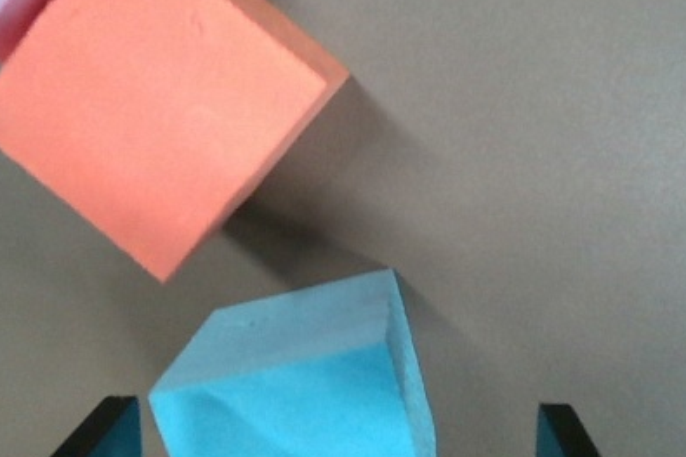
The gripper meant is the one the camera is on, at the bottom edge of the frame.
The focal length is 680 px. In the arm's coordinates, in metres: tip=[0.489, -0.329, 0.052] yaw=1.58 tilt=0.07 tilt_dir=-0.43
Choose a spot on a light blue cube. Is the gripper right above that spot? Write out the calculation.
Light blue cube: at (299, 445)
Where the gripper would land: (340, 436)
Error right in the picture ≈ -0.010 m
Error up in the picture ≈ -0.002 m
Picture right, in the arm's axes = (cos(yaw), sin(yaw)) = (cos(1.58), sin(1.58)) = (-0.009, 1.000)
Picture up, in the arm's axes = (-sin(yaw), cos(yaw)) = (-1.000, -0.009)
Move = error right × picture right + error up × picture up = -0.010 × (-0.009, 1.000) + (-0.002) × (-1.000, -0.009) = (0.002, -0.010) m
Target = tip + move = (0.489, -0.329) + (0.002, -0.010) = (0.491, -0.339) m
Length of the move = √(0.002² + (-0.010)²) = 0.010 m
Lined up (within 0.02 m)? 0.010 < 0.02, so yes
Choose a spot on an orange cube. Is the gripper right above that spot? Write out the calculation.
Orange cube: at (157, 87)
Where the gripper would land: (340, 436)
Error right in the picture ≈ -0.038 m
Error up in the picture ≈ 0.085 m
Picture right, in the arm's axes = (cos(yaw), sin(yaw)) = (cos(1.58), sin(1.58)) = (-0.009, 1.000)
Picture up, in the arm's axes = (-sin(yaw), cos(yaw)) = (-1.000, -0.009)
Move = error right × picture right + error up × picture up = -0.038 × (-0.009, 1.000) + 0.085 × (-1.000, -0.009) = (-0.085, -0.039) m
Target = tip + move = (0.489, -0.329) + (-0.085, -0.039) = (0.404, -0.368) m
Length of the move = √((-0.085)² + (-0.039)²) = 0.094 m
Lined up (within 0.02 m)? 0.094 ≥ 0.02, so no
